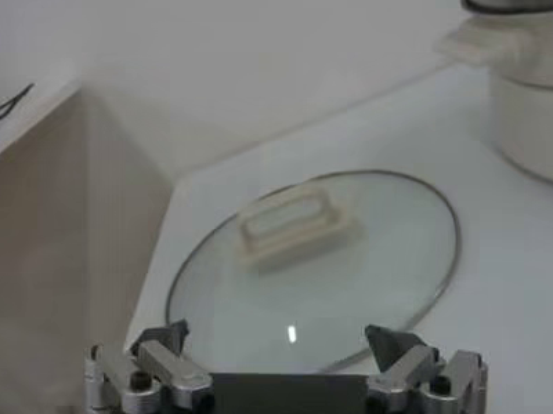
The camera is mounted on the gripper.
| nearest to cam (the cover seen at (314, 260)|the surface at (150, 95)) | The cover seen at (314, 260). |
| farther from lens, the surface at (427, 8) or the surface at (188, 381) | The surface at (427, 8). |
| the surface at (360, 42) vs the surface at (18, 260) farther | The surface at (18, 260). |
| range the surface at (188, 381) to the cover seen at (314, 260) | 28.0 cm. |
| range the surface at (18, 260) to the surface at (360, 42) | 69.4 cm. |
| the surface at (326, 280) range from camera | 39.2 cm. |
| camera-to-surface at (338, 104) distance | 69.8 cm. |
